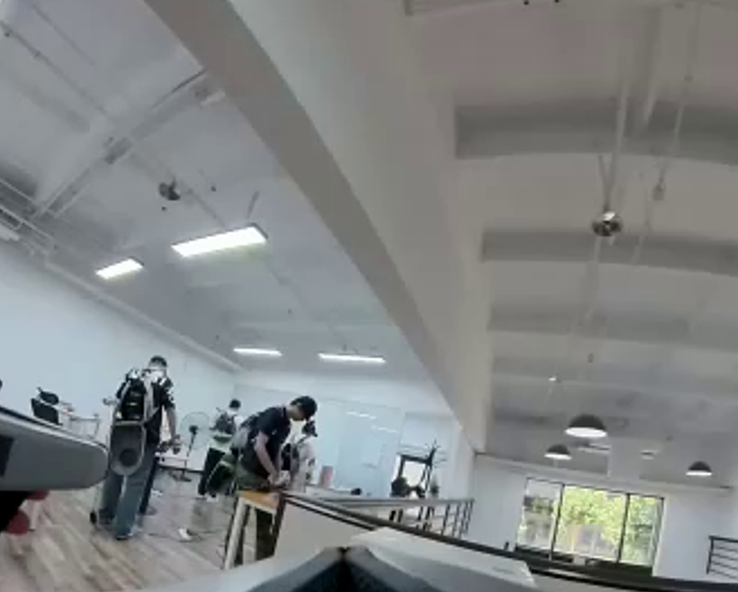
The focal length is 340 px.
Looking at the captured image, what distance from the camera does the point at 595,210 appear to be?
2.821 metres

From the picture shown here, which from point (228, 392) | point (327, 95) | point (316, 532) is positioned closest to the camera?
point (316, 532)

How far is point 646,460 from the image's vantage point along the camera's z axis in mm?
4474

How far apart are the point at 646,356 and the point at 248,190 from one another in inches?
207.84

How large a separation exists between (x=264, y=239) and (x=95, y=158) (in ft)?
6.968

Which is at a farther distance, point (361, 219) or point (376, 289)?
point (376, 289)

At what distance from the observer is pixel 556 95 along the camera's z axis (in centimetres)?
211.7

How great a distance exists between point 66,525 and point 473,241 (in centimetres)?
446.4

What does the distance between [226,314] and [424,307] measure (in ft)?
16.028

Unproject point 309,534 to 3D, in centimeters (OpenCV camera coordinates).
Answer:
(-20.5, 81.8, 96.8)

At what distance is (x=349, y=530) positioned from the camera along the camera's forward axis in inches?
36.65

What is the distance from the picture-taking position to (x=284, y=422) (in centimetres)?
253.3

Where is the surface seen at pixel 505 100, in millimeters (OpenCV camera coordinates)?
(938, -1398, 2269)

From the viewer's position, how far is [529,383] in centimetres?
487.6

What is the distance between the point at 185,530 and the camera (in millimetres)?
2547

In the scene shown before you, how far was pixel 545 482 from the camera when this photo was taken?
187.49 inches

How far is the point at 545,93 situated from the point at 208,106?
2506mm

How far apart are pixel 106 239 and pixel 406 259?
483.0 cm

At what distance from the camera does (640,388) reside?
415.0 cm

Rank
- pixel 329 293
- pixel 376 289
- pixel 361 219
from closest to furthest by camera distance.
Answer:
1. pixel 361 219
2. pixel 376 289
3. pixel 329 293

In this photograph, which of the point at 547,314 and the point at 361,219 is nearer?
the point at 361,219

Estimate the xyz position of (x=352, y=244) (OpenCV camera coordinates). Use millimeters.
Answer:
(-77, -240, 1597)

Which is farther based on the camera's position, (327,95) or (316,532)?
(327,95)
